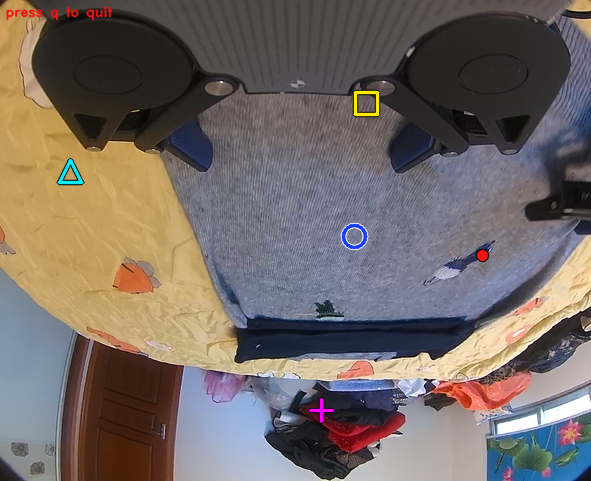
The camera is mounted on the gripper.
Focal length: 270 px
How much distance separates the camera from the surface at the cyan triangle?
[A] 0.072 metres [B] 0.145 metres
B

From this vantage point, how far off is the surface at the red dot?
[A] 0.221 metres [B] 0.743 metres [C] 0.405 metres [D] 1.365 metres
A

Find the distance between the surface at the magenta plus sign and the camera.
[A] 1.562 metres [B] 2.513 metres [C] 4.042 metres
A

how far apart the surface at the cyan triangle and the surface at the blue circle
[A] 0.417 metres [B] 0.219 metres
B

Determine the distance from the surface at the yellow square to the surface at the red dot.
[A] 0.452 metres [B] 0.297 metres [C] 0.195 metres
C

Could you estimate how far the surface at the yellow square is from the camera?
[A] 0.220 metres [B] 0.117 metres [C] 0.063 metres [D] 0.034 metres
B

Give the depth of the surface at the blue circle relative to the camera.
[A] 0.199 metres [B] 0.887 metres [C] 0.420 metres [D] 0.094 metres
A

